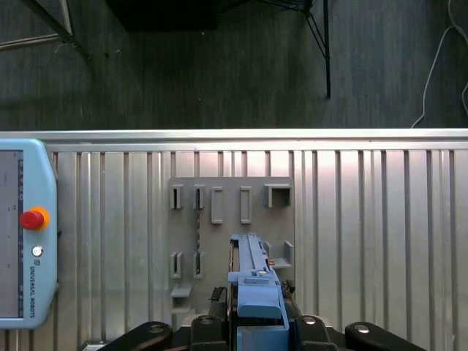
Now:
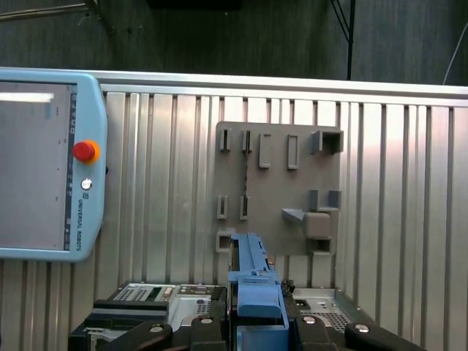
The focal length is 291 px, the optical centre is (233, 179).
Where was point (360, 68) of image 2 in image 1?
[340, 81]
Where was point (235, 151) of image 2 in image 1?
[187, 207]
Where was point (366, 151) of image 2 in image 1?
[321, 200]
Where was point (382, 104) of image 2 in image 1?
[336, 151]
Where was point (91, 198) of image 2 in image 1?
[43, 264]
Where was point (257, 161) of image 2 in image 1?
[210, 217]
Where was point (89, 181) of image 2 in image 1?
[40, 248]
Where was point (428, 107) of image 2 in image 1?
[383, 151]
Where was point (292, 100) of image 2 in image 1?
[244, 151]
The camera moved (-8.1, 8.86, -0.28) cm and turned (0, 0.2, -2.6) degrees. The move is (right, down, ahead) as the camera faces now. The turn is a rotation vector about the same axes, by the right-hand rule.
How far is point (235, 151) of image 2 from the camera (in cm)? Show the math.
Same point in image 1: (187, 207)
Lens distortion: small
With the camera's turn undone = (187, 207) rotated by (0, -0.2, 2.6) degrees = (185, 205)
Disparity in y = 205 - 151 = 54 px
Pixels from centre = 205 - 179 = 26 px
Depth = (focal length * move down - pixels from centre * move ahead) / disparity = (291 * 8.86 - 26 * (-0.28)) / 54 = (2578.26 - (-7.28)) / 54 = 2585.54 / 54 = 47.9 cm
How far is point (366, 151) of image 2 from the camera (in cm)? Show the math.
Same point in image 1: (321, 200)
Lens distortion: small
With the camera's turn undone = (321, 200) rotated by (0, -0.2, 2.6) degrees = (319, 204)
Disparity in y = 204 - 151 = 53 px
Pixels from centre = 204 - 179 = 25 px
Depth = (focal length * move down - pixels from centre * move ahead) / disparity = (291 * 8.86 - 25 * (-0.28)) / 53 = (2578.26 - (-7)) / 53 = 2585.26 / 53 = 48.8 cm
